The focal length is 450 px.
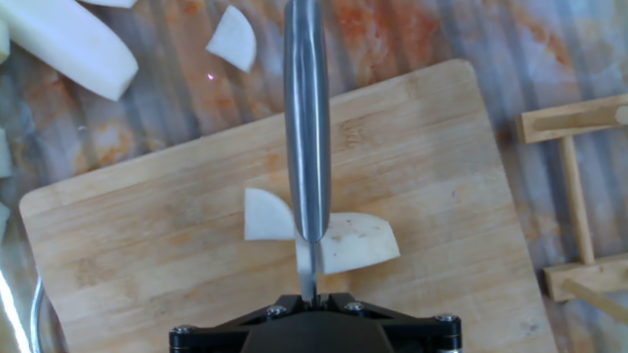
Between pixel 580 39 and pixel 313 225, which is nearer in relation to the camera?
pixel 313 225

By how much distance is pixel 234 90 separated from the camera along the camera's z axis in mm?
332

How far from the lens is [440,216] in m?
0.31

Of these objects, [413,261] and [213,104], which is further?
[213,104]

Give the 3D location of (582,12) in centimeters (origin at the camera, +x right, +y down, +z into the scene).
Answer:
(19.1, -11.7, 31.9)

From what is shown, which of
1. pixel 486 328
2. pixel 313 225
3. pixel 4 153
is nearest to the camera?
pixel 313 225

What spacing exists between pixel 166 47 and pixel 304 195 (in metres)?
0.23

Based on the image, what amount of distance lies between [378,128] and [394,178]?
36 mm

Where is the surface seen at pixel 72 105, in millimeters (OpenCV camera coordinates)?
(-180, -52, 339)

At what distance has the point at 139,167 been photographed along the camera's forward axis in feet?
1.05

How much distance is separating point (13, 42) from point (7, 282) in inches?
7.14

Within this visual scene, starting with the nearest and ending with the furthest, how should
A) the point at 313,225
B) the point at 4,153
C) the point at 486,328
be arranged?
the point at 313,225 < the point at 486,328 < the point at 4,153

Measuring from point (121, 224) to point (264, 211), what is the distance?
0.337 feet

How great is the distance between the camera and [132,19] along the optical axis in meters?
0.34

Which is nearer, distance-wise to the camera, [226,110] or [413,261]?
[413,261]

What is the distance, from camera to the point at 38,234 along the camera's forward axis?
1.063 feet

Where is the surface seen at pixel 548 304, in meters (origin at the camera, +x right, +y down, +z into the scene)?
(0.170, 0.093, 0.323)

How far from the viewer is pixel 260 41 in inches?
13.03

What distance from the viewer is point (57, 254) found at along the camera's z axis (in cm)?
32.4

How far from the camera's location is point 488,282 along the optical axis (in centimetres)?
31.0

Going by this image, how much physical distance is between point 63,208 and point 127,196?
4.8 cm

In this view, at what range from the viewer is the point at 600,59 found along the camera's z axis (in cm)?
32.0

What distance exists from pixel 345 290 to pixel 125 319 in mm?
158
